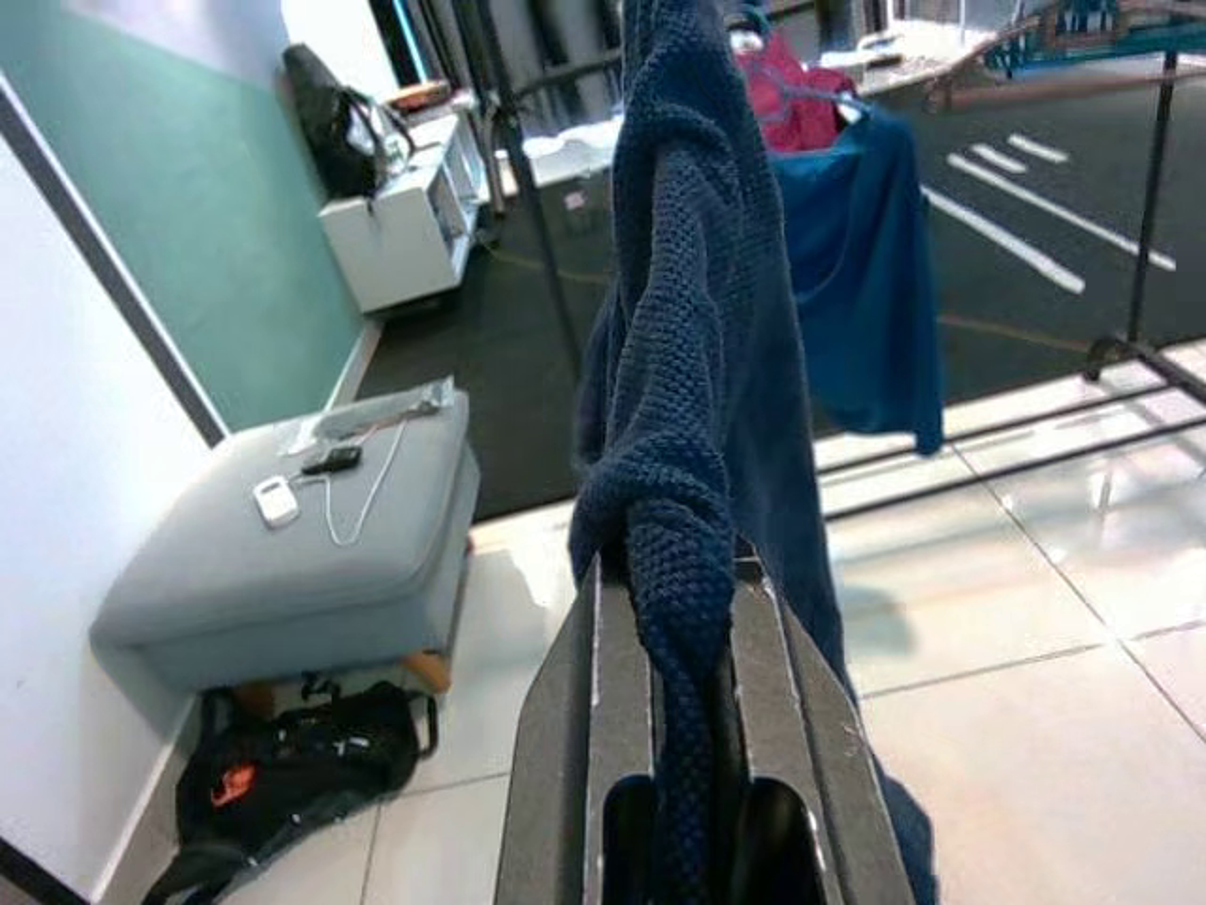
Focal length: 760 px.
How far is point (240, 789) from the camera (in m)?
1.073
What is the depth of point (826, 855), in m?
0.062
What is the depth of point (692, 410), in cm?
8.9
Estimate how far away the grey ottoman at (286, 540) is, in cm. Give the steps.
Actual size ≈ 52.7 cm
Edge pixels: (130, 563), (471, 514)
Apparent size = √((471 − 130)² + (563 − 514)²) = 345 px
Depth = focal length × actual size / apparent size = 760 × 52.7 / 345 = 116.1 cm
